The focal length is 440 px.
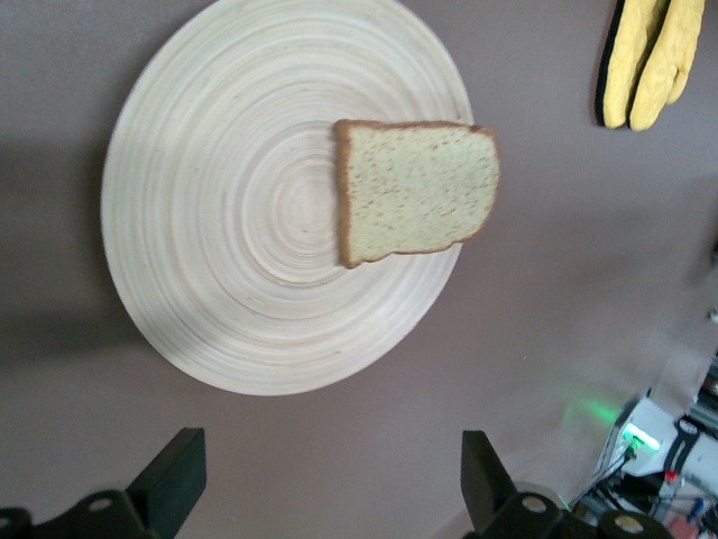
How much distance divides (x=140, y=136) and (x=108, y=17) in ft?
0.206

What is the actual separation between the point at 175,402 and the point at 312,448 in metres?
0.161

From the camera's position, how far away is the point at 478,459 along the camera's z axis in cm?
12.8

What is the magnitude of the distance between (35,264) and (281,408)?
22.6 cm

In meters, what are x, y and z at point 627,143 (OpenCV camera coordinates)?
(0.377, -0.187, 0.613)

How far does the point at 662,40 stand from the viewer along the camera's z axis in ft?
1.666

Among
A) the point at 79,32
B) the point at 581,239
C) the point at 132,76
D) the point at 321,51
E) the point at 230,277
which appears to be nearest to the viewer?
the point at 79,32

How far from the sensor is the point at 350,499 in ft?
1.652

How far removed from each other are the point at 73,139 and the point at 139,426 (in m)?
0.202

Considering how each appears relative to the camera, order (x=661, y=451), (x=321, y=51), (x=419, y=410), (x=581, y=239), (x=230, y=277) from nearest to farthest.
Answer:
(x=321, y=51)
(x=230, y=277)
(x=419, y=410)
(x=581, y=239)
(x=661, y=451)

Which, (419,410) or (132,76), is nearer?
(132,76)

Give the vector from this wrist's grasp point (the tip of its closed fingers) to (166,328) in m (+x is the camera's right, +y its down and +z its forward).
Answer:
(-0.119, -0.027, 0.122)

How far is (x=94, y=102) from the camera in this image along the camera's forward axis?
0.239 meters

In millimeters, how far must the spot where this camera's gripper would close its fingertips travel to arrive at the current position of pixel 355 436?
327

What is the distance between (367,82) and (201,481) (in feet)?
0.902

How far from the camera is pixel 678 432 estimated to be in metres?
1.067

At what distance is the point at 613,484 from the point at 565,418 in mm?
504

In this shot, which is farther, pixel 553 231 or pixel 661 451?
pixel 661 451

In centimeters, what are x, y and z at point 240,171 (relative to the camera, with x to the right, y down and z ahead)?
(-8.3, -7.0, 29.5)

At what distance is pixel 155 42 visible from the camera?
248 millimetres

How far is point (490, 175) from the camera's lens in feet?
1.235

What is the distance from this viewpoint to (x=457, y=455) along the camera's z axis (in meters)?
0.623

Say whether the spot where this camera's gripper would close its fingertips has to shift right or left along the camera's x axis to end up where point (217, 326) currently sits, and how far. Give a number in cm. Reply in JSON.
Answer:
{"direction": "left", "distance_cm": 9.5}

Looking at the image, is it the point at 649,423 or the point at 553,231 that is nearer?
the point at 553,231

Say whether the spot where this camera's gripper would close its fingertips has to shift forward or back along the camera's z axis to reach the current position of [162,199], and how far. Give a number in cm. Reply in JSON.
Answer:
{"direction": "forward", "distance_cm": 9.7}

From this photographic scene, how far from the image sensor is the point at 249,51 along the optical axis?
26.0 centimetres

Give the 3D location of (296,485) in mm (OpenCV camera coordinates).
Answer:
(-67, 215, 441)
